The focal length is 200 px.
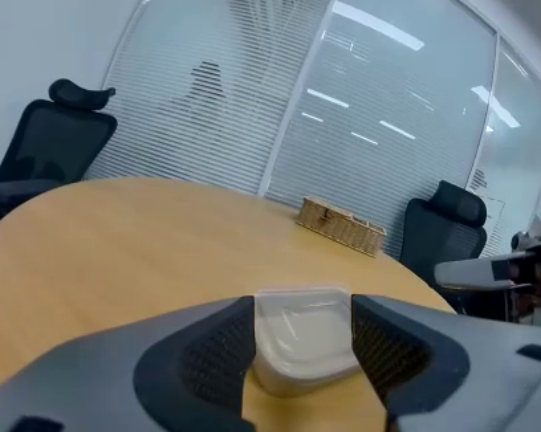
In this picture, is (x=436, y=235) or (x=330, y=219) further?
(x=436, y=235)

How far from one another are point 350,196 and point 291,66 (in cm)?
71.8

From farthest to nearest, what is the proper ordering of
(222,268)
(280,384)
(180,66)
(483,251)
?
(483,251)
(180,66)
(222,268)
(280,384)

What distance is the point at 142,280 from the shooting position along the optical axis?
0.251m

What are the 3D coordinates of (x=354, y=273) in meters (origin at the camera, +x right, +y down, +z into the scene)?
(0.205, 0.148, 0.463)

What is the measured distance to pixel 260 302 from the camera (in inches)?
9.02

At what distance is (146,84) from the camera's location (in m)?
0.907

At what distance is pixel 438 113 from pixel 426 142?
196 mm

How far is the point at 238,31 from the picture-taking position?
795mm

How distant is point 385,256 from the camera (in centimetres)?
67.8

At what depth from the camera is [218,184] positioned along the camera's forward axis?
993 millimetres

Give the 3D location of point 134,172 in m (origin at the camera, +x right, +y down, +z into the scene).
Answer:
(-0.759, -0.223, 1.025)

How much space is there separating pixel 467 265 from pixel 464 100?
1330mm

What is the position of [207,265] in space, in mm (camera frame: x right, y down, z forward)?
(-106, 83, 334)

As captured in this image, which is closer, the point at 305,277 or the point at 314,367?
the point at 314,367

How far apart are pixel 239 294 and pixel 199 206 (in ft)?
1.234

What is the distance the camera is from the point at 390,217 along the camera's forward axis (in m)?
0.961

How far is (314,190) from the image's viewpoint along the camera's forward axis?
0.965 m

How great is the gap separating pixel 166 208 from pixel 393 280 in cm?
63.3

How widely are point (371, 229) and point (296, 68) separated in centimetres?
82.4

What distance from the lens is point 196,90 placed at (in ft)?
2.929

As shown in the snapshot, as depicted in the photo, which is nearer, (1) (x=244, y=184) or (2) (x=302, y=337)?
(2) (x=302, y=337)

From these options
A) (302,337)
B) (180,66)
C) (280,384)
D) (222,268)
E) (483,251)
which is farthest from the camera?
(483,251)
